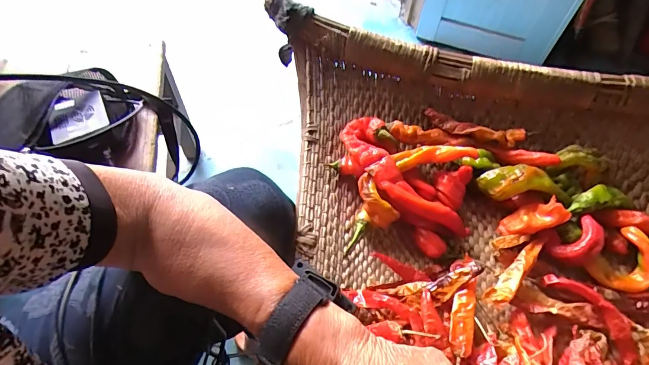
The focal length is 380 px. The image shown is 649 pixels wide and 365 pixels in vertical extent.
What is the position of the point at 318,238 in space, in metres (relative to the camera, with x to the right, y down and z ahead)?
(-0.006, 0.059, 0.401)

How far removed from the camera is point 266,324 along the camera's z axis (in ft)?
0.870

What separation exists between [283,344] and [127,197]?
15.8 cm

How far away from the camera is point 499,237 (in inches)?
16.23

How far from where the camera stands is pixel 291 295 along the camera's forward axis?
0.274m

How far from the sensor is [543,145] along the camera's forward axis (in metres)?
0.472

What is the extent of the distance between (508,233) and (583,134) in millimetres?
166

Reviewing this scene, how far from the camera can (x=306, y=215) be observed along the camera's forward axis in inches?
16.18

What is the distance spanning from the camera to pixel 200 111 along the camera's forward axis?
1.042 m

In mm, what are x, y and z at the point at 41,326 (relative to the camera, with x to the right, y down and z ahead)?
(-259, 131, 348)

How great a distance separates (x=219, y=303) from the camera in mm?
285

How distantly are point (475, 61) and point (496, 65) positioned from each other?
24 mm

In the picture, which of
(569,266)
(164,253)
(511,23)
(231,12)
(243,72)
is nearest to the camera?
(164,253)

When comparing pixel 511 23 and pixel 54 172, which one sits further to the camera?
pixel 511 23

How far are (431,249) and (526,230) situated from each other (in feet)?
0.341

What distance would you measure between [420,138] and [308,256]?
190 millimetres

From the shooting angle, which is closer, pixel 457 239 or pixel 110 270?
pixel 110 270

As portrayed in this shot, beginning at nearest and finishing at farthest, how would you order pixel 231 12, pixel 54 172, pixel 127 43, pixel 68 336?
pixel 54 172
pixel 68 336
pixel 231 12
pixel 127 43

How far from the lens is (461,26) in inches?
41.54

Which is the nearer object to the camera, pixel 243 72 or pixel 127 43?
pixel 127 43

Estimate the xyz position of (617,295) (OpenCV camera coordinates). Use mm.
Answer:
(301, 116, 391)

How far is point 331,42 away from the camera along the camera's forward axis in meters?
0.447

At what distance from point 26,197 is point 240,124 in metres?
0.860
